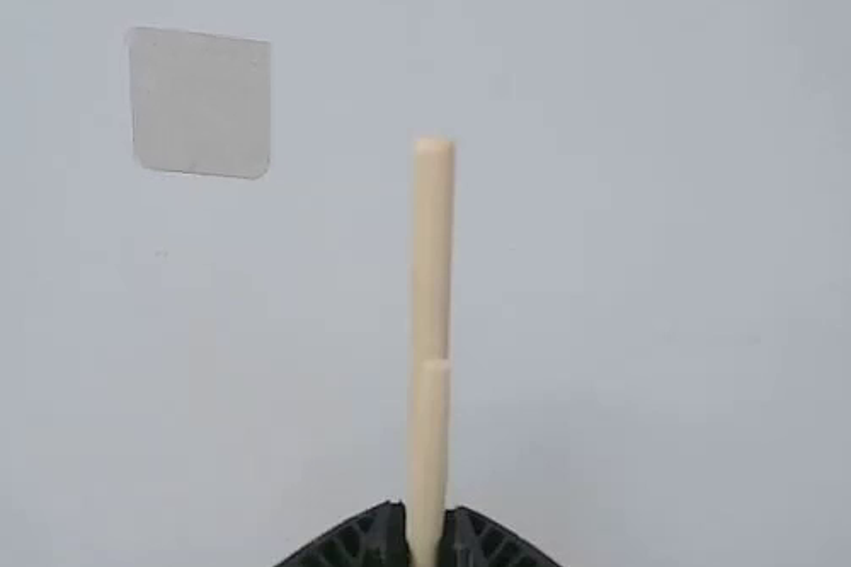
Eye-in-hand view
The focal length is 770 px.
[request] Please tell me the depth of the small torn pale scrap at x=201, y=96 as seen from the camera. (in centimeters) Digits only.
[reply] 32.2
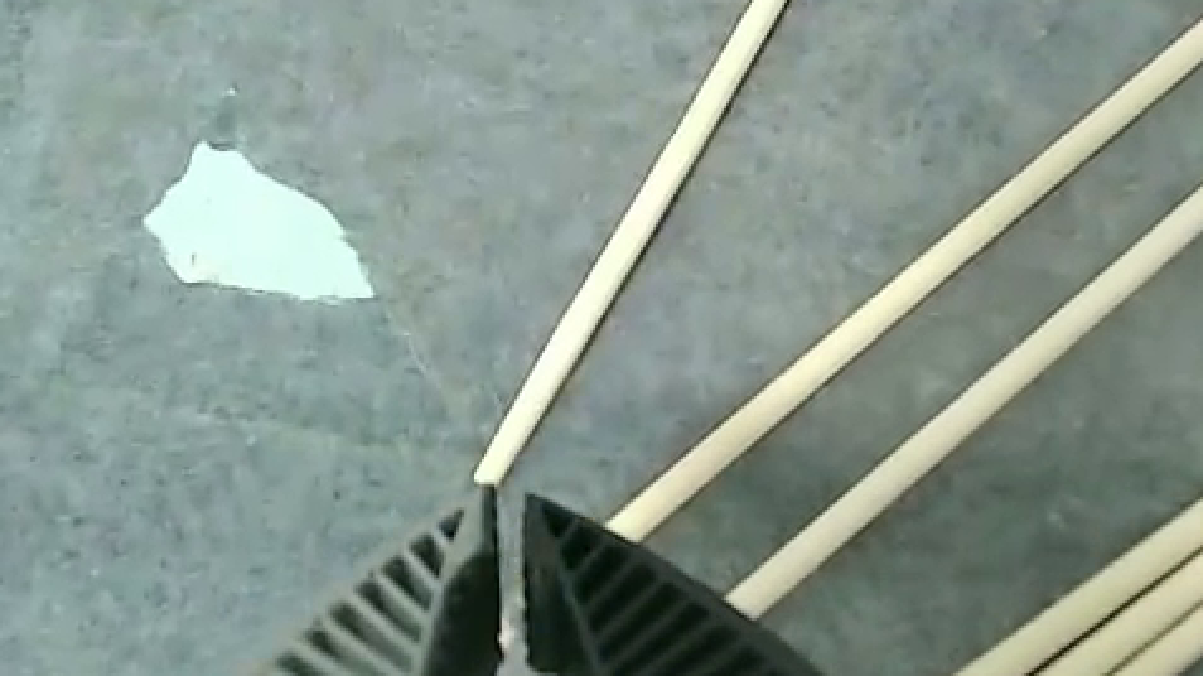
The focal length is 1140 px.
[request] Please tell me the depth of the small white paper scrap at x=233, y=228 as seen from the camera. (in centimeters) Digits only.
[reply] 18.8
